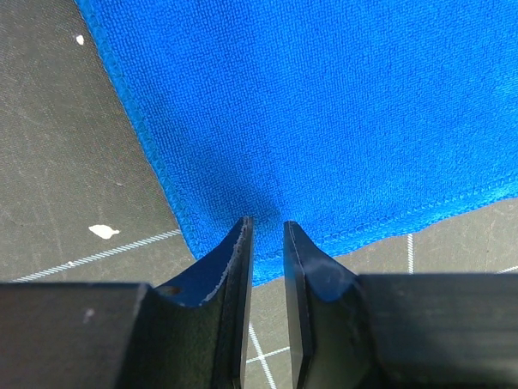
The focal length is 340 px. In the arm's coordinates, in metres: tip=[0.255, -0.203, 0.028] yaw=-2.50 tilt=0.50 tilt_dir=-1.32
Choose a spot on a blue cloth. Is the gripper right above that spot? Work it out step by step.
Blue cloth: pixel (364, 109)
Spot straight below the gripper: (262, 213)
Gap right in the image ~ 0.046 m
Gap up in the image ~ 0.048 m
Image right, in the arm's axes = (cos(yaw), sin(yaw)) = (cos(-2.50), sin(-2.50)) = (-0.801, -0.598)
Image up, in the arm's axes = (-sin(yaw), cos(yaw)) = (0.598, -0.801)
Move = gap right * image right + gap up * image up = 0.046 * (-0.801, -0.598) + 0.048 * (0.598, -0.801) = (-0.008, -0.066) m
Target = tip + move = (0.255, -0.203) + (-0.008, -0.066) = (0.247, -0.269) m
Distance to move = sqrt((-0.008)**2 + (-0.066)**2) = 0.066 m
Lined up (within 0.02 m)? 0.066 >= 0.02, so no
